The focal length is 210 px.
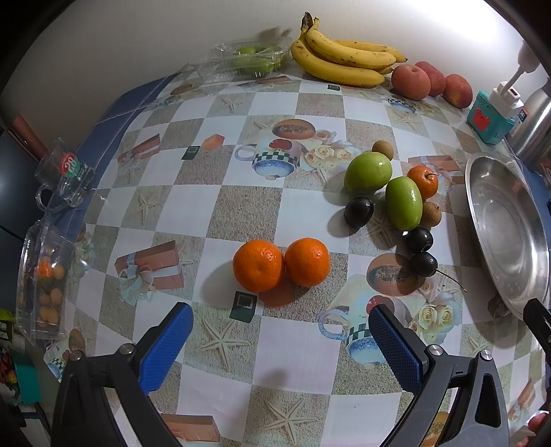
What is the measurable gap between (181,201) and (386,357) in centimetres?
23.3

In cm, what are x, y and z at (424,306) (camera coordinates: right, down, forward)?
(13.3, 5.9, 15.4)

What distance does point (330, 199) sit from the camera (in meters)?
0.201

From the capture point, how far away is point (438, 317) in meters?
0.148

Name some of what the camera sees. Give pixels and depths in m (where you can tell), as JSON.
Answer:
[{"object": "patterned tablecloth", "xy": [241, 213], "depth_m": 0.203}, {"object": "smaller orange fruit", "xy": [423, 181], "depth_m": 0.170}, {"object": "bananas", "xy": [344, 58]}]

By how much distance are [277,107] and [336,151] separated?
116 millimetres

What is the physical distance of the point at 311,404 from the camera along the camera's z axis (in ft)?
0.448

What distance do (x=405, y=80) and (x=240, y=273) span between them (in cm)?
38.6

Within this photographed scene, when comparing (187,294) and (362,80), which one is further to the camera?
(362,80)

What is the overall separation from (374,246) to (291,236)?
77mm

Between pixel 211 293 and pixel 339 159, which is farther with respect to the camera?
pixel 339 159

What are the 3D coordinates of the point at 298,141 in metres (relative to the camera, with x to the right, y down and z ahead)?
(0.023, -0.119, 0.231)

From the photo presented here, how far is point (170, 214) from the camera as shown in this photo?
0.212m

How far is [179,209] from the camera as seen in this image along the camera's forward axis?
0.212 m

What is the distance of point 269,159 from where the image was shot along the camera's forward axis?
0.224m

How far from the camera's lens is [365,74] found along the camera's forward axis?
24.6 centimetres

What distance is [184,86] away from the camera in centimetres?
32.7

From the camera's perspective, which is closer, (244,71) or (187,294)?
(187,294)
